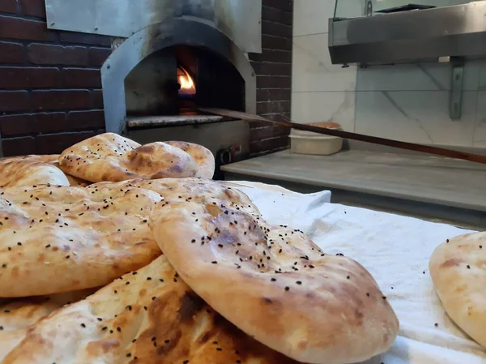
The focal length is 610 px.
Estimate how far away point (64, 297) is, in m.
1.623
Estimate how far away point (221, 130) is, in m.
3.555
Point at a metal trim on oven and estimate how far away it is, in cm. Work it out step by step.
Pixel: (161, 41)
Edges: (101, 79), (236, 44)
Span in the image = √((236 − 101)² + (79 − 44)²) = 139 px
Actual span ≈ 70.0 cm
Distance = focal length × actual span ÷ span in the image = 610 × 70.0 ÷ 139 = 307.2 cm
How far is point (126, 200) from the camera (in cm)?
182.5
